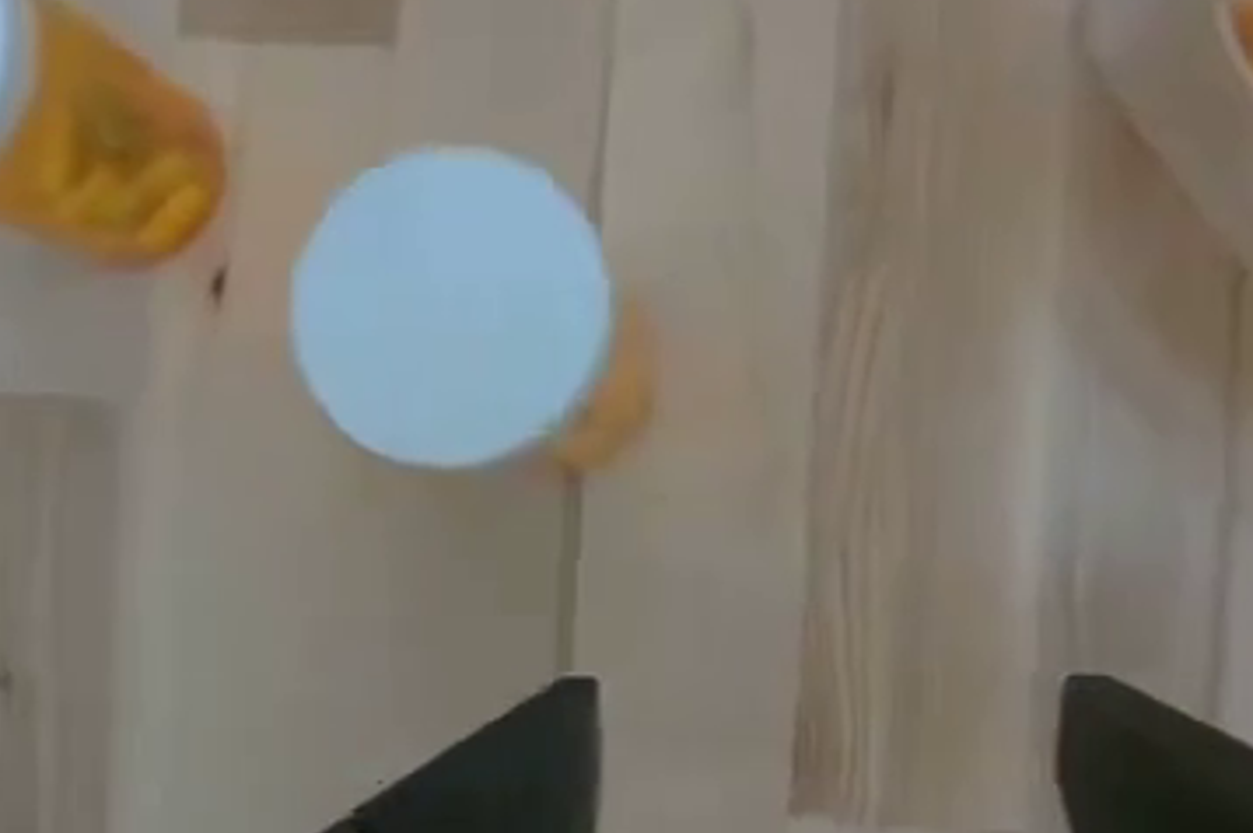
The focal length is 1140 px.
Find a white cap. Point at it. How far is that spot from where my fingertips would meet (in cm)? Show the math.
Where the fingertips would meet: at (836, 717), depth ~ 10.9 cm
White cap: at (453, 285), depth ~ 15.6 cm
Forward = object depth - fingertip depth = 15.6 - 10.9 = 4.7 cm
Right of the fingertips ~ -4.8 cm
Down from the fingertips ~ -5.1 cm
Straight-line distance = sqrt(forward**2 + right**2 + down**2) = sqrt(4.7**2 + (-4.8)**2 + (-5.1)**2) = 8.4 cm
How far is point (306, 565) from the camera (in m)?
0.227
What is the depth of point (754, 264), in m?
0.220
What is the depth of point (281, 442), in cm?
22.8
